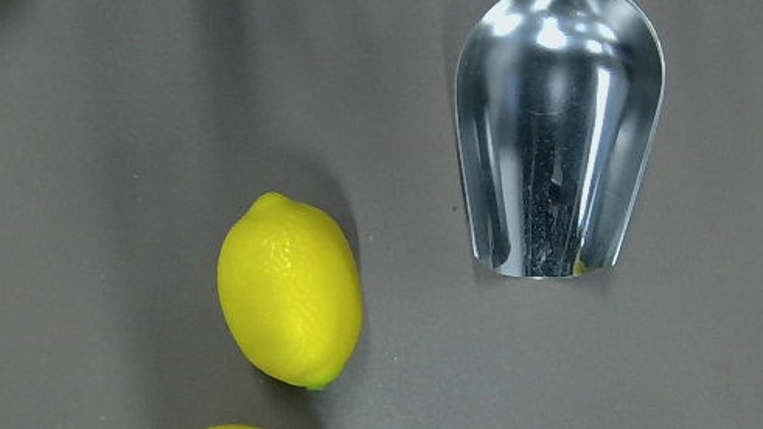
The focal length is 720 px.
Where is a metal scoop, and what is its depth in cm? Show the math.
Location: (560, 76)
Edges: (466, 40), (658, 40)
Size in the image = 658 − 466 = 192 px
Real size ≈ 8.8 cm
Distance = focal length × real size / size in the image = 720 × 8.8 / 192 = 33.0 cm
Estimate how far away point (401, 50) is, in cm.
37.3
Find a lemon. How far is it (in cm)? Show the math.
Location: (288, 271)
Edges: (261, 369), (320, 210)
Size in the image = √((320 − 261)² + (369 − 210)²) = 170 px
Real size ≈ 7.6 cm
Distance = focal length × real size / size in the image = 720 × 7.6 / 170 = 32.2 cm
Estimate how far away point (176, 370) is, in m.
0.375
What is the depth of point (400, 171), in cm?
37.5
